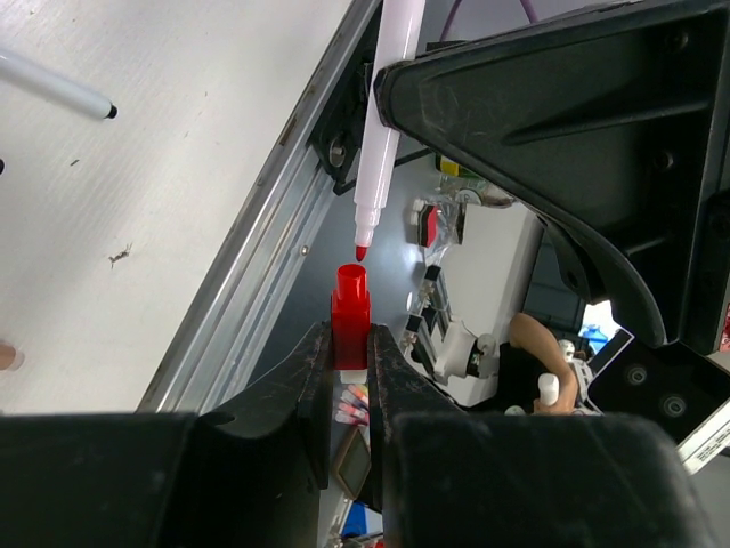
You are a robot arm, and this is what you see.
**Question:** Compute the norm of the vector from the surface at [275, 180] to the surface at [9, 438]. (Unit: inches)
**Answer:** Best guess: 13.9in.

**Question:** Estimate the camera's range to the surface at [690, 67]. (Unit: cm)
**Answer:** The depth is 10.9cm.

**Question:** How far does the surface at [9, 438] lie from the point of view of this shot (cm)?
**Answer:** Estimated at 3.3cm.

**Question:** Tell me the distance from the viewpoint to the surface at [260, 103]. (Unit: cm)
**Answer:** That's 33.0cm.

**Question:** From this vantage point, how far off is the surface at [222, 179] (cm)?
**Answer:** It's 31.4cm away.

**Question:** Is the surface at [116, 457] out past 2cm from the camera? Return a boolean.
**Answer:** True

